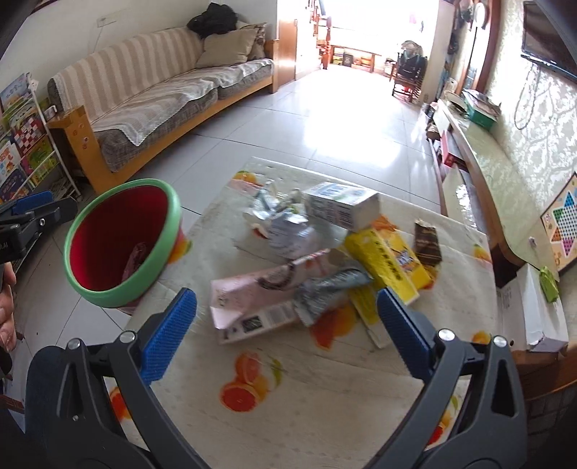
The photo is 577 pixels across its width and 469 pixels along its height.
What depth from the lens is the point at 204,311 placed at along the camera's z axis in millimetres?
244

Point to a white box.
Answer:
(534, 310)

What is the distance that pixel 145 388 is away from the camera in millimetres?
41

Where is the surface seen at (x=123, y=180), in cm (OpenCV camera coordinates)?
(-80.7, -22.4, 86.2)

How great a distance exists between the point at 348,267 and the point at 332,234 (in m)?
0.090

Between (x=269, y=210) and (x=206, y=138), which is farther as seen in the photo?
(x=206, y=138)

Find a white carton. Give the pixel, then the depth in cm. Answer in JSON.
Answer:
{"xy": [341, 204], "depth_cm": 26.3}

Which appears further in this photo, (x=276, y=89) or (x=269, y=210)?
(x=276, y=89)

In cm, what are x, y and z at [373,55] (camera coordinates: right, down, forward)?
(170.8, -337.1, 317.2)

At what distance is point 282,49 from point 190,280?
245.1 centimetres

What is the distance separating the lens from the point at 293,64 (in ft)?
7.050

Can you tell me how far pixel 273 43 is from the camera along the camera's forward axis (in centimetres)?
155.3

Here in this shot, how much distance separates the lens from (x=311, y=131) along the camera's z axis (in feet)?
4.706

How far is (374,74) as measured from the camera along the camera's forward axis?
3.287 meters

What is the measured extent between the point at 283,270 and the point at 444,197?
3.654 ft

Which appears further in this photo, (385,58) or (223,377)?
(385,58)

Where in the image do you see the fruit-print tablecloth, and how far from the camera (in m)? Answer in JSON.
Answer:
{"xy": [325, 390], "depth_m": 0.190}

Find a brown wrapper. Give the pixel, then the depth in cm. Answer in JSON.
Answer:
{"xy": [427, 244], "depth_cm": 28.6}

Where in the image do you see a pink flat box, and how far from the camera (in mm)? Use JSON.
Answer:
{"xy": [260, 303], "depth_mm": 220}

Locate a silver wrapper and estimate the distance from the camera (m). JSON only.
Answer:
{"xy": [328, 289], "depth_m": 0.225}

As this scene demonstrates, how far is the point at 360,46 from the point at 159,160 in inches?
169.15

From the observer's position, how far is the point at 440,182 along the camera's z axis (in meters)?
1.057

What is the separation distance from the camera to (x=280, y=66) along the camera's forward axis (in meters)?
1.901
